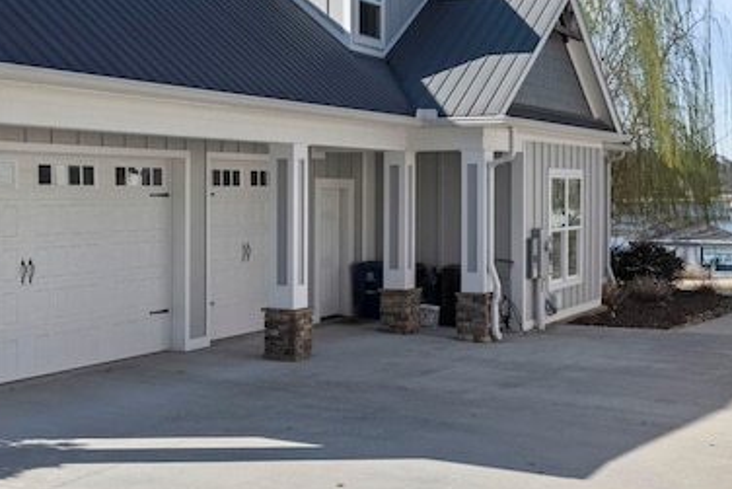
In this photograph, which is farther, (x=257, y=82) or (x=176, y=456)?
(x=257, y=82)

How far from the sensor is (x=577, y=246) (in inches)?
707

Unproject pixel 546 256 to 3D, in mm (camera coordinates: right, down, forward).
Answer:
(2612, 166, 16213)

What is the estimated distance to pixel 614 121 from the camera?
19.3 metres

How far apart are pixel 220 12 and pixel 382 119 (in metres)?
2.38

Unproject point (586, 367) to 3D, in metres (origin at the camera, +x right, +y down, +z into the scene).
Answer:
(2.52, 1.40, 12.82)

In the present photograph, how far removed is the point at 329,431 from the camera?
928 cm

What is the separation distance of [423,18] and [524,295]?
4.63 meters

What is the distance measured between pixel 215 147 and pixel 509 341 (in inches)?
183

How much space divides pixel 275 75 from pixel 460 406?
172 inches

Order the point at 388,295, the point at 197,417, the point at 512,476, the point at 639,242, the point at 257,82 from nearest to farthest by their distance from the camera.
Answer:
the point at 512,476 → the point at 197,417 → the point at 257,82 → the point at 388,295 → the point at 639,242

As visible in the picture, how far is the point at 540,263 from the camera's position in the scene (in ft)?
52.7

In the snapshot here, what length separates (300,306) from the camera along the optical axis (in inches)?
507

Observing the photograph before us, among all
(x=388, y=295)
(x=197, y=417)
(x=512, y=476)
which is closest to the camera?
(x=512, y=476)

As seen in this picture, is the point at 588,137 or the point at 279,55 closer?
the point at 279,55

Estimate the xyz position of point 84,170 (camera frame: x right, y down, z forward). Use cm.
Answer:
(-301, -79, 1180)

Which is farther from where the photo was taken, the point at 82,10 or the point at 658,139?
the point at 658,139

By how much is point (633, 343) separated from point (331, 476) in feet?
26.0

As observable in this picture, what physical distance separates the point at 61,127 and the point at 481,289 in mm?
7212

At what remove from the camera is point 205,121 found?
1091 centimetres

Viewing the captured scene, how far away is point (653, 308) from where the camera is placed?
61.7 ft

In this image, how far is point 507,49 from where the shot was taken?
1563 cm

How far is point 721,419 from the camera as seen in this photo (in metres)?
9.98
